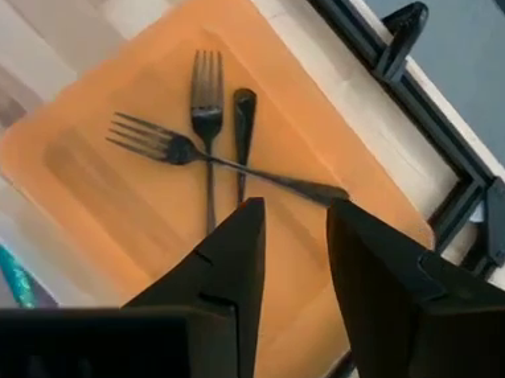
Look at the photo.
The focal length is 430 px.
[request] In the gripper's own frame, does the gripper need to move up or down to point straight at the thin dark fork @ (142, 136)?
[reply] In the tool frame, the vertical direction toward the thin dark fork @ (142, 136) is down.
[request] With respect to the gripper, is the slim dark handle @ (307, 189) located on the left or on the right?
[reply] Right, no doubt.
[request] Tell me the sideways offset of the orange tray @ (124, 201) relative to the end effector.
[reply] 0.116 m to the left, roughly.
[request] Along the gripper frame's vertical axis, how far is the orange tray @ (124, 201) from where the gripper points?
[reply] The gripper's vertical error to the orange tray @ (124, 201), expressed in its own frame, is 0.097 m down.
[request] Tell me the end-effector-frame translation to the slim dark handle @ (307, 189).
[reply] You'd move 0.024 m to the right, 0.105 m down and 0.229 m forward.
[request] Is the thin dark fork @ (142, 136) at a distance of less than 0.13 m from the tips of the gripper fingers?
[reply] no
